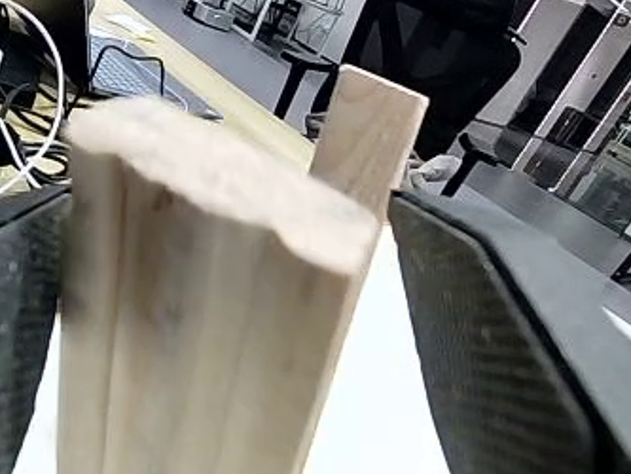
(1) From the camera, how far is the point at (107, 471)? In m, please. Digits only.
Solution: 0.100
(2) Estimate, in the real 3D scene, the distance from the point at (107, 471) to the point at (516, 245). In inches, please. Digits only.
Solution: 3.0
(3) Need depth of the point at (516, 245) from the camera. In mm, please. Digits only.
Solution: 74
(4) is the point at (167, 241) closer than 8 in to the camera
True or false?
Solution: True.
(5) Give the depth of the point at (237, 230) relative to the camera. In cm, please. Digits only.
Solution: 8.0
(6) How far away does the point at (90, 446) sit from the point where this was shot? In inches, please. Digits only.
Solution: 3.9
